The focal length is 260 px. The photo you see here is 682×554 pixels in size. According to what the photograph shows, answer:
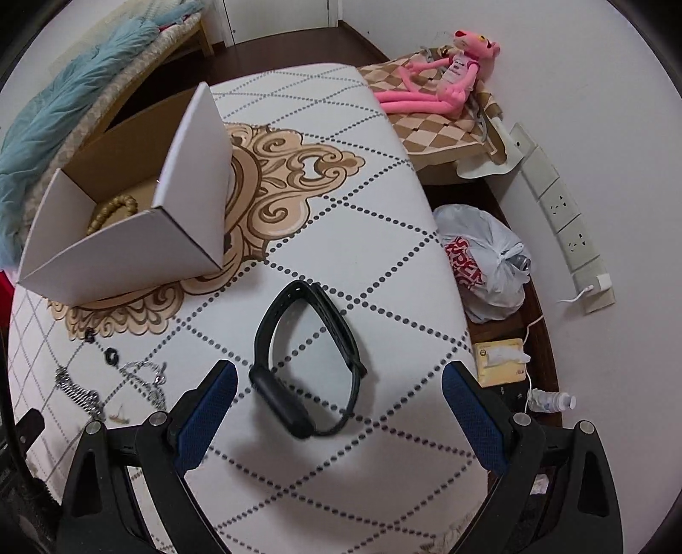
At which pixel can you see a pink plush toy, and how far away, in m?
(443, 77), 0.458 m

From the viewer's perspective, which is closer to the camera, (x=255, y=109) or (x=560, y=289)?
(x=255, y=109)

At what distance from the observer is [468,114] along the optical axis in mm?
515

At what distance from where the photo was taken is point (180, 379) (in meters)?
0.128

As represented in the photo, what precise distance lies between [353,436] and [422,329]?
0.220 feet

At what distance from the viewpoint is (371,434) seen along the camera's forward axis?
0.119 m

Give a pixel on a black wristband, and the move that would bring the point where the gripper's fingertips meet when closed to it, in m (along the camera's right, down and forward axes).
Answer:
(305, 362), offset (-0.019, 0.001, 0.003)

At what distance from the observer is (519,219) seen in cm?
51.7

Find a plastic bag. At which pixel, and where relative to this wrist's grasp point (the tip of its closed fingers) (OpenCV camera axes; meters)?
(486, 264), offset (0.265, -0.081, 0.293)

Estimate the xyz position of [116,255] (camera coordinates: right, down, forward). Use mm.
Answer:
(-118, -18, 101)

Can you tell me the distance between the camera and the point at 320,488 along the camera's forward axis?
0.109 metres

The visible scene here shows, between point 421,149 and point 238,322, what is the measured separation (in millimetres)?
518

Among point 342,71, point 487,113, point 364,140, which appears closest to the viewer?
point 364,140

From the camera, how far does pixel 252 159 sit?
0.181 meters

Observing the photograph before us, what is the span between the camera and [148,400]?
0.403ft

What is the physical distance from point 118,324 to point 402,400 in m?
0.195

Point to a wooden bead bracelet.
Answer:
(112, 211)

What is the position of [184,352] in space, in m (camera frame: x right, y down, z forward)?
(-0.092, 0.037, 0.134)

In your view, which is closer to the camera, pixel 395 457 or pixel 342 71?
pixel 395 457

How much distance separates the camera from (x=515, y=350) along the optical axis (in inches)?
17.28

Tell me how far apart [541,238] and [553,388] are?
13.87 inches
